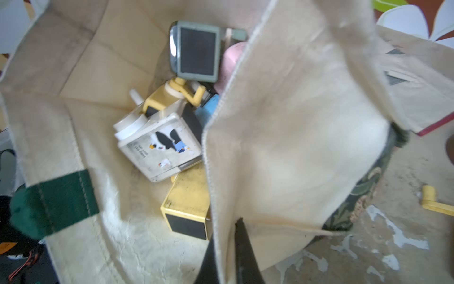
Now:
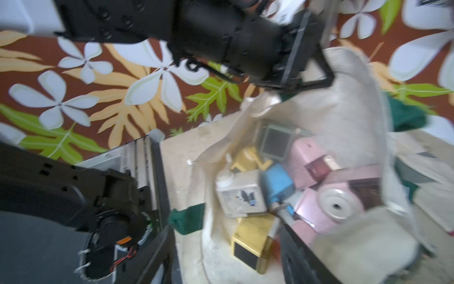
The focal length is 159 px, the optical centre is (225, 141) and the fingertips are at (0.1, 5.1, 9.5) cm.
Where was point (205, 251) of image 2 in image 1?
[118, 243]
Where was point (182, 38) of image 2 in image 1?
out of view
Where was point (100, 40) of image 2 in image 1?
out of view
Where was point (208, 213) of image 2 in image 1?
[105, 184]
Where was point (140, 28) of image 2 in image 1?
out of view
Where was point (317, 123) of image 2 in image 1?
[254, 13]
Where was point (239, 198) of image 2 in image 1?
[158, 146]
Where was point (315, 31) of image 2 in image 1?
out of view
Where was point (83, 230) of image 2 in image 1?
out of view
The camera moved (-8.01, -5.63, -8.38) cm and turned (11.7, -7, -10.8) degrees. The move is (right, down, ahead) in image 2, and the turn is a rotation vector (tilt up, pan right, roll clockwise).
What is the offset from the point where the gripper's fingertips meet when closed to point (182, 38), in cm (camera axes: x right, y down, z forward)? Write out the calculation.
Same point in image 1: out of view, so can't triangulate
Estimated depth ≈ 14.8 cm
Right of the camera ≈ -4.0 cm
Down from the camera ≈ -8.9 cm
From the fingertips = (right, down, depth) − fingertips = (-4.0, -8.9, 14.8) − (0.1, 5.1, 9.5) = (-4.1, -14.0, 5.3) cm
If I closed now, would that point be between the fingertips? no
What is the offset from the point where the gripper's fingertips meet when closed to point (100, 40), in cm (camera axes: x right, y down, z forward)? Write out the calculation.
Same point in image 1: out of view, so can't triangulate
Estimated depth ≈ 12.1 cm
Right of the camera ≈ -9.6 cm
Down from the camera ≈ -7.2 cm
From the fingertips = (right, down, depth) − fingertips = (-9.6, -7.2, 12.1) − (0.1, 5.1, 9.5) = (-9.7, -12.3, 2.6) cm
If I closed now, would that point be between the fingertips? no
